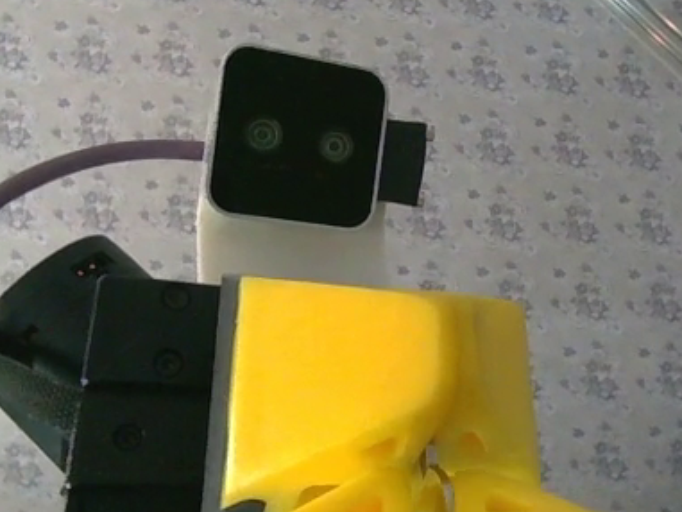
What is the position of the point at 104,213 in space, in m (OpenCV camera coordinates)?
(-0.243, -0.044, 0.762)

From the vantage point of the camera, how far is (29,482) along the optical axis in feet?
2.360

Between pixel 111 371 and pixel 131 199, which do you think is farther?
pixel 131 199

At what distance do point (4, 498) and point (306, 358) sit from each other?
73.0 centimetres

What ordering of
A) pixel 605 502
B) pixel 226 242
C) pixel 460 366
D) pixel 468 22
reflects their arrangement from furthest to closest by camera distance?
pixel 468 22 → pixel 605 502 → pixel 226 242 → pixel 460 366

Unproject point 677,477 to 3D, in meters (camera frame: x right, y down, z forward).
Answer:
(0.365, 0.241, 0.722)

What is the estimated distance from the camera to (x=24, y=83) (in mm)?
781

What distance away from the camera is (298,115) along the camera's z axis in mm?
161

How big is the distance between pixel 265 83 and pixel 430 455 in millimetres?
100

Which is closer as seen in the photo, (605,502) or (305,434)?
(305,434)

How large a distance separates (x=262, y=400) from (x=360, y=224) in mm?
70

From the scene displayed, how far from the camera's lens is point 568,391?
0.734 meters

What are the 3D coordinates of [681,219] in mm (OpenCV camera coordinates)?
(386, -42, 752)

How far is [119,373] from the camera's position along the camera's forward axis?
174mm

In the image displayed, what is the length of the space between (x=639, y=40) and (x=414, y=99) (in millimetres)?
277

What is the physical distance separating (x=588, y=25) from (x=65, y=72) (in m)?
0.582

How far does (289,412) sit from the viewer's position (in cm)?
9.7

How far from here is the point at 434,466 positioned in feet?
0.288

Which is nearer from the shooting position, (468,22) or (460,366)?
(460,366)

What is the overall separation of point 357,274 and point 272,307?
0.193ft

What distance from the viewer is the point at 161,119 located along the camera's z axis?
2.537 ft

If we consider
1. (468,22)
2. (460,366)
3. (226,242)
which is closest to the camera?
(460,366)

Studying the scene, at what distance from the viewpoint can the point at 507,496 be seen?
0.264ft
